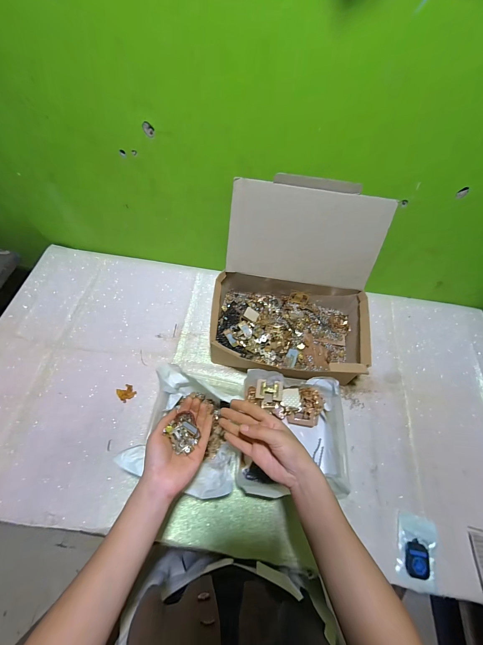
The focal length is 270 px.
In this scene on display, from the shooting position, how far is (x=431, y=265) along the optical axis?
2.082 feet

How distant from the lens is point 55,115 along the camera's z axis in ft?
1.482

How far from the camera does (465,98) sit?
1.219ft

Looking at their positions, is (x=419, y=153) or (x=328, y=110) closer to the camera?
(x=328, y=110)

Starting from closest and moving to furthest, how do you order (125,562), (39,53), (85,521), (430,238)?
(125,562)
(39,53)
(85,521)
(430,238)

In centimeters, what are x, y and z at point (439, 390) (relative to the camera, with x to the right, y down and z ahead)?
(44.8, 15.4, 60.2)

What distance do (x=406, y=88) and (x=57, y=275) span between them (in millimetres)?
789

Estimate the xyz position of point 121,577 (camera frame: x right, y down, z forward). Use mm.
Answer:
(-133, 283, 295)

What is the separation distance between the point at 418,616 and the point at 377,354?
102.4cm

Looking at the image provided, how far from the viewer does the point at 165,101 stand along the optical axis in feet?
1.365

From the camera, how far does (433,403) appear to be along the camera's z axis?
58.9 centimetres

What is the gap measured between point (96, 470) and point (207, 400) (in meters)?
0.239

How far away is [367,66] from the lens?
0.349 m

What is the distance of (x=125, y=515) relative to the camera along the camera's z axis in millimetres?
329

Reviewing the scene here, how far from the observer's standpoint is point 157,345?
2.053 ft

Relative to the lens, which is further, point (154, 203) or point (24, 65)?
point (154, 203)

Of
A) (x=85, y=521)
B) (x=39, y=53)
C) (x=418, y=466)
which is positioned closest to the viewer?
(x=39, y=53)

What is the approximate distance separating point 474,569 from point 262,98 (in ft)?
2.738

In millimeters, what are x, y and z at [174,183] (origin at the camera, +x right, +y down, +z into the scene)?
(-132, -276, 528)

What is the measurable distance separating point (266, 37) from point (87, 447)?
0.722 metres

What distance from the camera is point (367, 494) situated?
1.642ft

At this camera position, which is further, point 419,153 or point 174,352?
point 174,352

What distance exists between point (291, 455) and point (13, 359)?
0.616m
